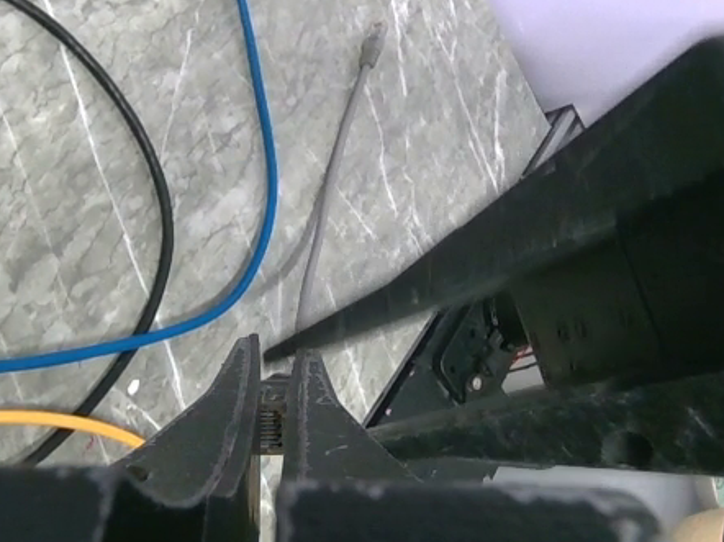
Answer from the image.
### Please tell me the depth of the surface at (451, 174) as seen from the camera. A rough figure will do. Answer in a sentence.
The surface at (451, 174) sits 22 inches from the camera.

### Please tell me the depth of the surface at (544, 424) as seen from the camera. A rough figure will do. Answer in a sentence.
The surface at (544, 424) sits 5 inches from the camera.

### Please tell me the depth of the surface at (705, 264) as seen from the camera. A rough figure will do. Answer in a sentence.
The surface at (705, 264) sits 5 inches from the camera.

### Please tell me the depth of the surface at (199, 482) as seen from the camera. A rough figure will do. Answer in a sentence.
The surface at (199, 482) sits 3 inches from the camera.

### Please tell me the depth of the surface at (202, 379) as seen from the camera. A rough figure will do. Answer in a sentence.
The surface at (202, 379) sits 14 inches from the camera.

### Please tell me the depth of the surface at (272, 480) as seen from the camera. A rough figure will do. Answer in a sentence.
The surface at (272, 480) sits 3 inches from the camera.

